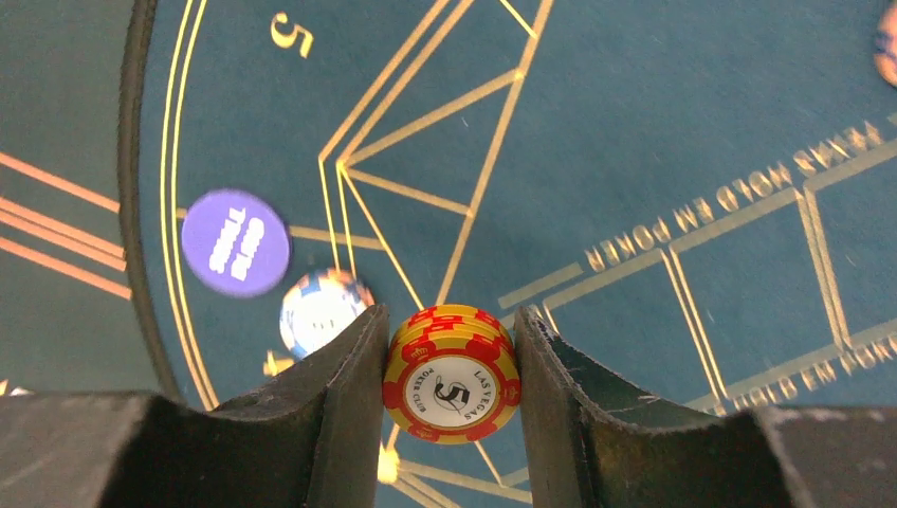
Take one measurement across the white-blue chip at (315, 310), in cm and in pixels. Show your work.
Physical span ~ 4.2 cm
Edge pixels: (282, 340), (352, 277)
Span in pixels = sqrt((352 - 282)**2 + (340 - 277)**2) = 94 px
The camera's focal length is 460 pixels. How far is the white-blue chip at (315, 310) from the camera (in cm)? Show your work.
Depth = focal length * physical span / span in pixels = 460 * 4.2 / 94 = 20.6 cm
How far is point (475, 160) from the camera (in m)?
0.195
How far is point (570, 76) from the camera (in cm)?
18.4
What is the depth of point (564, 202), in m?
0.201
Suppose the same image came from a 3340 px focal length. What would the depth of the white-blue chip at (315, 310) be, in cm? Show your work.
Depth = focal length * physical span / span in pixels = 3340 * 4.2 / 94 = 149.2 cm
